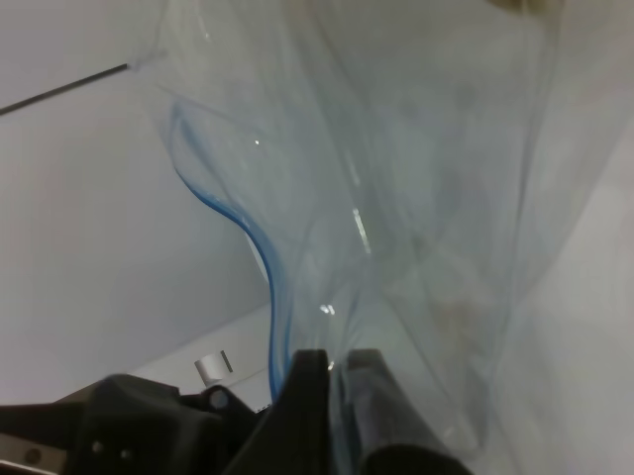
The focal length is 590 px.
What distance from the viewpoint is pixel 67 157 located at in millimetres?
500

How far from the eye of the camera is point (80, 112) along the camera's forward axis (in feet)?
1.59

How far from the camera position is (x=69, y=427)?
9.3cm

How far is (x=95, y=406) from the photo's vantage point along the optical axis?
102mm

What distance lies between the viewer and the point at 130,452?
11.5cm

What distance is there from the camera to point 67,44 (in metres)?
0.46

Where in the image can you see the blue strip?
[274,290]

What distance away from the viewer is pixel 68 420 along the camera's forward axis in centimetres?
9.4
